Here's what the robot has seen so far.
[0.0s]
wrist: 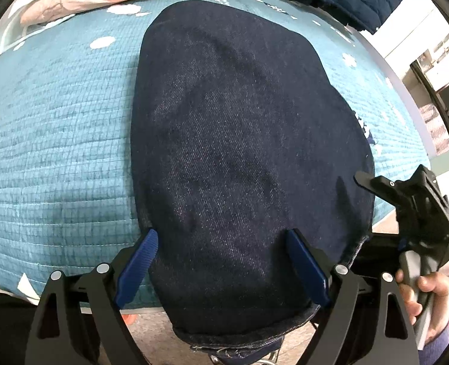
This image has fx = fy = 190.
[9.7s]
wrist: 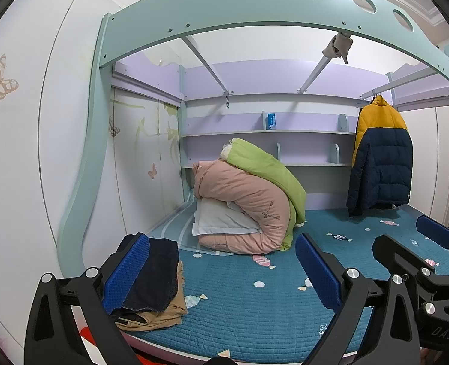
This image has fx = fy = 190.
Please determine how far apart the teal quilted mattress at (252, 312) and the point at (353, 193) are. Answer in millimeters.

960mm.

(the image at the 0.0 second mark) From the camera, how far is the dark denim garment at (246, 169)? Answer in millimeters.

127mm.

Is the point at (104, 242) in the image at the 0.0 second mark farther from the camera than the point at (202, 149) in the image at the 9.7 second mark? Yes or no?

No.

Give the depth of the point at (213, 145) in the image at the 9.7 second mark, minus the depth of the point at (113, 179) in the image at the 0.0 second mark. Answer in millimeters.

1262mm.

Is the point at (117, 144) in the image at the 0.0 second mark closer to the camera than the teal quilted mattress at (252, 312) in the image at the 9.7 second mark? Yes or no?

Yes.

